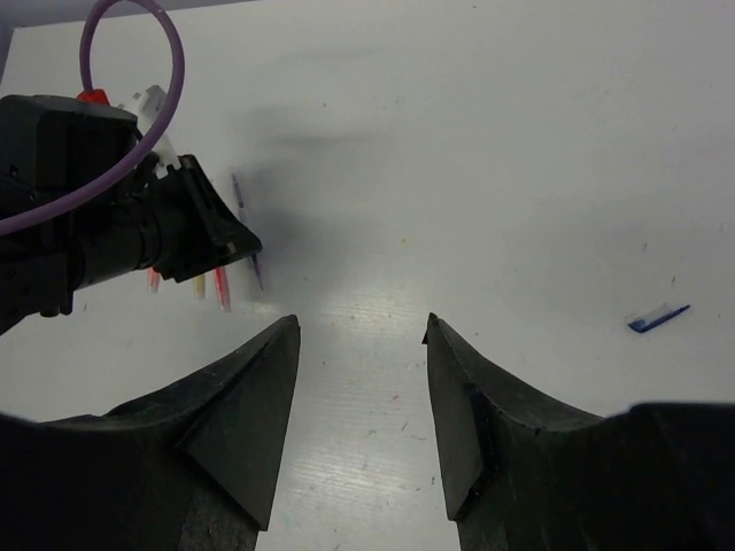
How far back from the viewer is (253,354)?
0.354 feet

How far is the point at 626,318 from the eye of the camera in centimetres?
38.7

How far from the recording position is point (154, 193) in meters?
0.353

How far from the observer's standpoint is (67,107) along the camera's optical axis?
25.1 cm

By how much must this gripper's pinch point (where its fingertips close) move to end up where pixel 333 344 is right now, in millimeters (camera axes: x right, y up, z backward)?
(-37, -52, -295)

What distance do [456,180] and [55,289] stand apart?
0.340 m

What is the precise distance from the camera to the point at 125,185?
0.289 metres

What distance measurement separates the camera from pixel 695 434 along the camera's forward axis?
32 mm

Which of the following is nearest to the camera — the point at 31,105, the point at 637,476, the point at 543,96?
the point at 637,476

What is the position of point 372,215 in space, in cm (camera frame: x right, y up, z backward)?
(-0.4, 5.9, -45.9)

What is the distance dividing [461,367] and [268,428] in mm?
49

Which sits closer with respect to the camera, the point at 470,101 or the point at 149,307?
the point at 470,101

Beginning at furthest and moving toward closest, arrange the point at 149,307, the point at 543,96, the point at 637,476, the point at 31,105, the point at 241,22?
the point at 241,22
the point at 149,307
the point at 543,96
the point at 31,105
the point at 637,476

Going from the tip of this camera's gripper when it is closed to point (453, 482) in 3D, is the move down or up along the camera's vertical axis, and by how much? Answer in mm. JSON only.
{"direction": "down", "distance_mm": 27}

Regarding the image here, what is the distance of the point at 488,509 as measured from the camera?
6.4cm

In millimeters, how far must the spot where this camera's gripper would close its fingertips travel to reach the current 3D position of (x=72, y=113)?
222

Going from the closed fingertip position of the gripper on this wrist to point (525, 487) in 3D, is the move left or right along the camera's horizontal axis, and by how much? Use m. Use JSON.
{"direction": "right", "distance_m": 0.024}

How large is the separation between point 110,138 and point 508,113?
34.9cm

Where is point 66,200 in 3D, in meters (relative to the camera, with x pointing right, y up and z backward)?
(-0.173, 0.041, -0.248)

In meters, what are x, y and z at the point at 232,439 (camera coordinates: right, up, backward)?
(-0.027, -0.031, -0.084)

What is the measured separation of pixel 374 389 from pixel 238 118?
13.51 inches

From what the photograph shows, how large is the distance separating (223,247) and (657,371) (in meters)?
0.379

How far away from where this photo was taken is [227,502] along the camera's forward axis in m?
0.082

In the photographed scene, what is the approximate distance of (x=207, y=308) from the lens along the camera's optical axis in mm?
484

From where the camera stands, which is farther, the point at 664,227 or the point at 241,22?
the point at 241,22

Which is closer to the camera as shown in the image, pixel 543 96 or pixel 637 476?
pixel 637 476

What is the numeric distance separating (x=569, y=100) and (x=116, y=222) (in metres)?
0.408
